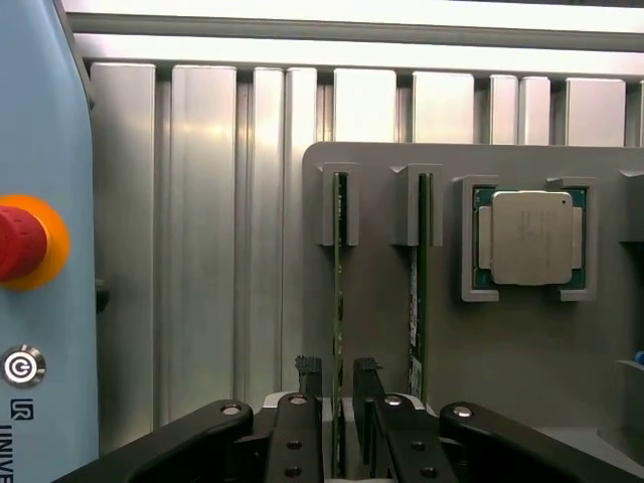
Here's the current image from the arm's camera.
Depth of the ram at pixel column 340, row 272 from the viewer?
17.9 cm
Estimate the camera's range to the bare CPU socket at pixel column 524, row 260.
not visible
